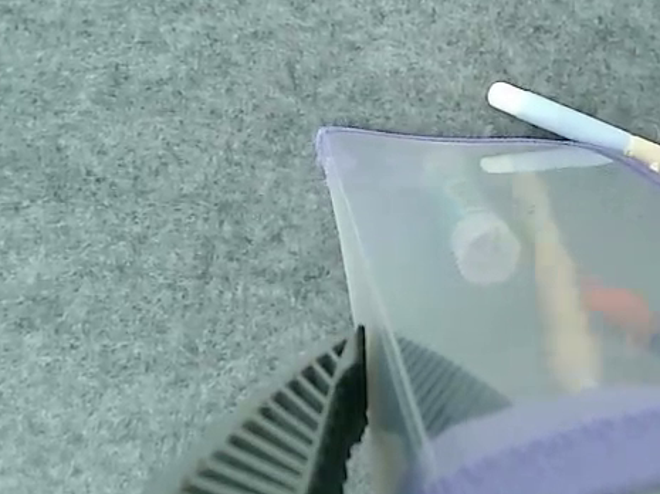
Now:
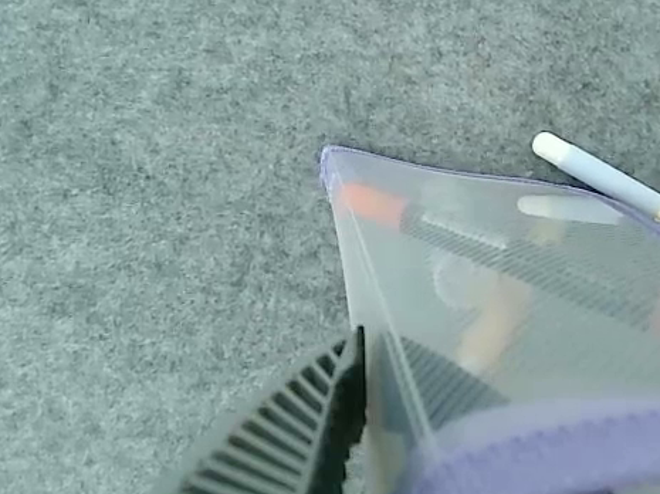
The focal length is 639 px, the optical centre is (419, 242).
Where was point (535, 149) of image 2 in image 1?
[491, 101]
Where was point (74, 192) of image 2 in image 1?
[25, 204]
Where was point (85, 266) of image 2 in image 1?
[47, 277]
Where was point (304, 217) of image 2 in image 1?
[262, 201]
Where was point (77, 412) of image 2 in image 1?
[58, 424]
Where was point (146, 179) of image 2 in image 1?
[97, 182]
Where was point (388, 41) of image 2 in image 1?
[326, 9]
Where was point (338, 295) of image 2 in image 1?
[306, 276]
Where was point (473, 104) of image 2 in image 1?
[422, 63]
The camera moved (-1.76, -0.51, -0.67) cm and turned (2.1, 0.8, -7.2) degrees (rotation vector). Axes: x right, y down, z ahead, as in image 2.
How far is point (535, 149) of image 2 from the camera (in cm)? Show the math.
Same point in image 1: (491, 101)
Lens distortion: small
With the camera's turn undone = (491, 101) rotated by (-2.1, -0.8, 7.2) degrees = (497, 135)
Shift in x = 497 - 535 = -38 px
Pixels from centre = 497 - 419 = 78 px
Depth = (focal length * move right - pixels from centre * move ahead) / shift = (639 * (-1.76) - 78 * (-0.67)) / (-38) = (-1124.64 - (-52.26)) / (-38) = -1072.38 / (-38) = 28.2 cm
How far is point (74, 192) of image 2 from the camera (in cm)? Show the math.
Same point in image 1: (25, 204)
Lens distortion: small
With the camera's turn undone = (25, 204) rotated by (-2.1, -0.8, 7.2) degrees = (20, 177)
Shift in x = 20 - 74 = -54 px
Pixels from centre = 20 - 419 = -399 px
Depth = (focal length * move right - pixels from centre * move ahead) / shift = (639 * (-1.76) - (-399) * (-0.67)) / (-54) = (-1124.64 - 267.33) / (-54) = -1391.97 / (-54) = 25.8 cm
